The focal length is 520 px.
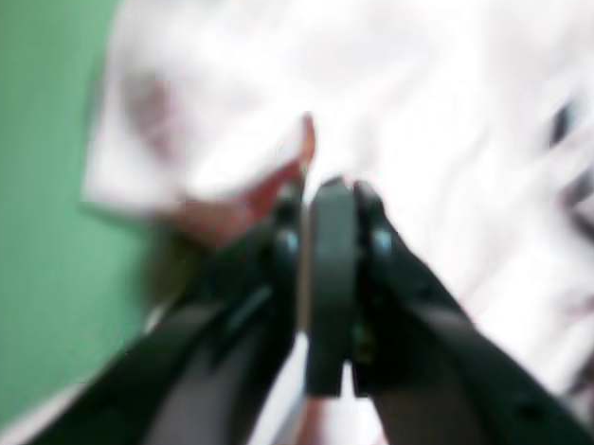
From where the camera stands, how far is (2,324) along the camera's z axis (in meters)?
0.151

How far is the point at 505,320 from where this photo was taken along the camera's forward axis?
0.225m

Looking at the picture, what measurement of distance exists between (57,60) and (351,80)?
4.45 inches

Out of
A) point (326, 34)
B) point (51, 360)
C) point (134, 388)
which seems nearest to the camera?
point (134, 388)

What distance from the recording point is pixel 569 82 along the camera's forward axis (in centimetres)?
28.3

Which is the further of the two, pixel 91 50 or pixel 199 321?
pixel 91 50

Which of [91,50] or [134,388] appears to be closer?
[134,388]

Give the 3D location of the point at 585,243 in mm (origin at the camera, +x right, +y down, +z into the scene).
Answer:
(148, 11, 258)

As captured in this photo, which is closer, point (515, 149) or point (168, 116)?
point (168, 116)

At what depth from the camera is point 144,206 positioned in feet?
0.571

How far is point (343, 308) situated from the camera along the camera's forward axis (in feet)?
0.319

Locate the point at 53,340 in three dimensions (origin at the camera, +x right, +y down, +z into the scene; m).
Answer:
(-0.073, 0.036, 0.156)

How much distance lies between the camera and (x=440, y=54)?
0.806 ft

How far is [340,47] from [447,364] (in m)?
0.181

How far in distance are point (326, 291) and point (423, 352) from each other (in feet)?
0.084

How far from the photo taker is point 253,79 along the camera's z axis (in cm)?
20.2

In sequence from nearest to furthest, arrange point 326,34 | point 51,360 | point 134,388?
point 134,388 < point 51,360 < point 326,34

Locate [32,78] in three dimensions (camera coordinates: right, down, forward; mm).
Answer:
(-84, -46, 169)

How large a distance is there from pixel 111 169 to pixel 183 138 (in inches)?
1.06

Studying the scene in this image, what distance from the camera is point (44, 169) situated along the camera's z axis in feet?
0.541

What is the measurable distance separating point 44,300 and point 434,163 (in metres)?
0.162

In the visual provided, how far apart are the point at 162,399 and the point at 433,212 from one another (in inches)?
7.02

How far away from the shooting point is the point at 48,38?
173mm
